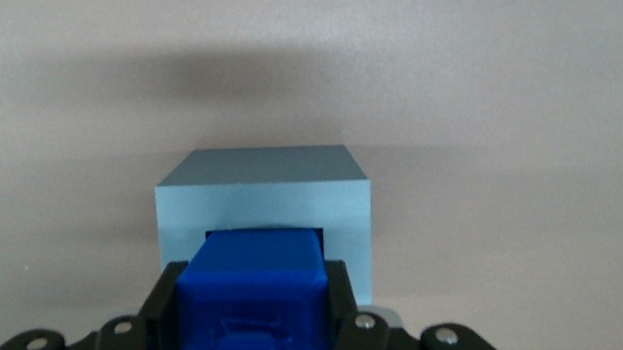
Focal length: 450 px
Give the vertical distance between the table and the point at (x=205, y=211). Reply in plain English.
Relative to the table, the height of the point at (x=205, y=211) is 3.1 in.
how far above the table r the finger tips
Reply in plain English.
To bring its tips level with the table, the hand must descend 4.5 in.
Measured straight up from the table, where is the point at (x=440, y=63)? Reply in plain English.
The point at (x=440, y=63) is 0.0 in above the table.
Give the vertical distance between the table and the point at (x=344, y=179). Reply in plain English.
The point at (x=344, y=179) is 3.1 in above the table.
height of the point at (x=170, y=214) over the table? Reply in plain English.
Measured up from the table, the point at (x=170, y=214) is at 3.1 in.
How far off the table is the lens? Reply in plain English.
The lens's height over the table is 10.3 in.
